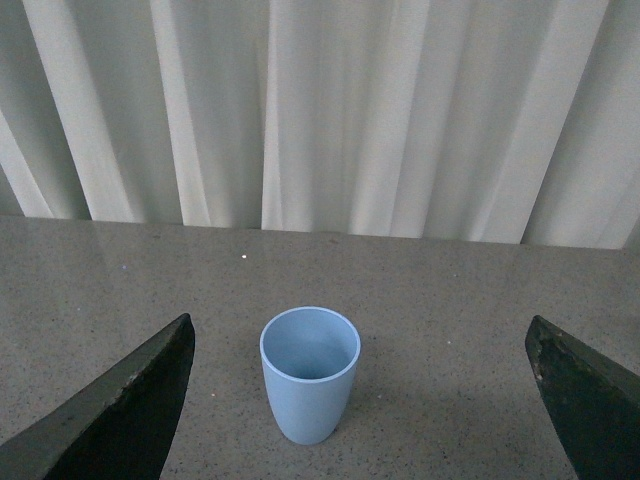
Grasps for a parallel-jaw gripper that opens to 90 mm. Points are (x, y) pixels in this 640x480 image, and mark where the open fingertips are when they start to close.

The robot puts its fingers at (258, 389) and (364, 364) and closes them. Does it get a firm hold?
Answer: Yes

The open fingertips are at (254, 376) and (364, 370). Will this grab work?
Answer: Yes

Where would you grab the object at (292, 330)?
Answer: [[254, 364], [363, 366]]

